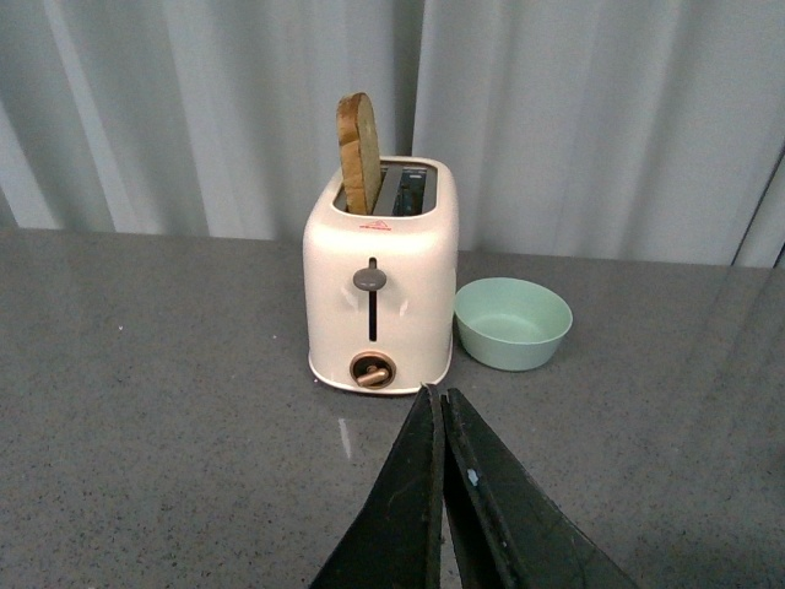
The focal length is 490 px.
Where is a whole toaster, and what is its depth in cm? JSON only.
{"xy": [380, 269], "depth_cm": 36.8}
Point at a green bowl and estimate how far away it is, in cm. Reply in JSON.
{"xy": [513, 322], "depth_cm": 55.4}
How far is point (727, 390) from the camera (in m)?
0.46
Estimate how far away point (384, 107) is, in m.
0.62
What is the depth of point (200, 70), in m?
0.60
